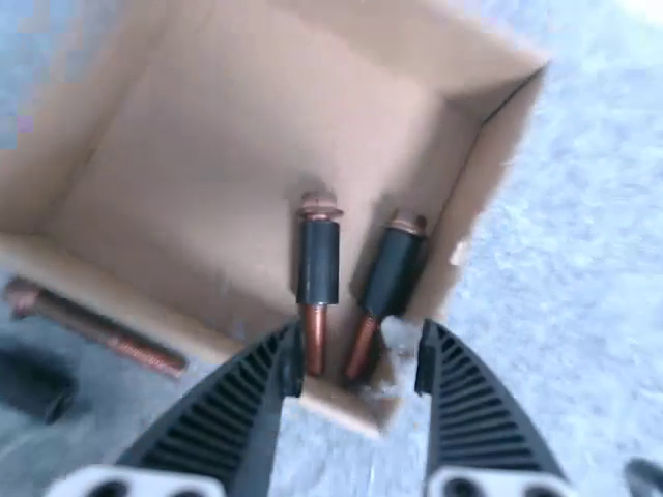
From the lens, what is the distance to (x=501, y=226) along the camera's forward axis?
0.720 ft

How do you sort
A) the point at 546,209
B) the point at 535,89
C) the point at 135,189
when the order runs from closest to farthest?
the point at 535,89 < the point at 135,189 < the point at 546,209

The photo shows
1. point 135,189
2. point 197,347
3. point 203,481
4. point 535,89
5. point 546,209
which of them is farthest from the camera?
point 546,209

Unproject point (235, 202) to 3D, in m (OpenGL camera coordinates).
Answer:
(-0.048, 0.020, -0.204)

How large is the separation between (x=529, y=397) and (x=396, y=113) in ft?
0.470

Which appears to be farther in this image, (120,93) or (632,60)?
(632,60)

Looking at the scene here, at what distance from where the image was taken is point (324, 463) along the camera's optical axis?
0.200 m

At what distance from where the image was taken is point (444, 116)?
0.219 m

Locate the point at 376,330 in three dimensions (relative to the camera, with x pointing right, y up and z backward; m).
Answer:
(0.014, -0.034, -0.196)

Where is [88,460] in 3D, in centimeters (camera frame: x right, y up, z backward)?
(-10.3, -8.5, -18.9)

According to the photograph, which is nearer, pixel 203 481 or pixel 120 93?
pixel 203 481

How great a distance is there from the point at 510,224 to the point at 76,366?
199 millimetres

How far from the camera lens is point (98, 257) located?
19.5cm

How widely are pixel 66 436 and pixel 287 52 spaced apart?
0.615 feet

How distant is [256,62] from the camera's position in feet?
0.689

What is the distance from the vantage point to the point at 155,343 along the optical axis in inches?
7.61

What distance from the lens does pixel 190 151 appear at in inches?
8.02

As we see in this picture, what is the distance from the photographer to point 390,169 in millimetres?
213

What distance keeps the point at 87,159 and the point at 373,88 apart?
12.7cm

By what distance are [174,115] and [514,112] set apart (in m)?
0.142

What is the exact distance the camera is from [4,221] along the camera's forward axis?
16.0cm

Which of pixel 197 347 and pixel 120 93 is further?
pixel 120 93

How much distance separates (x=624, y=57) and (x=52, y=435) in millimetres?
313
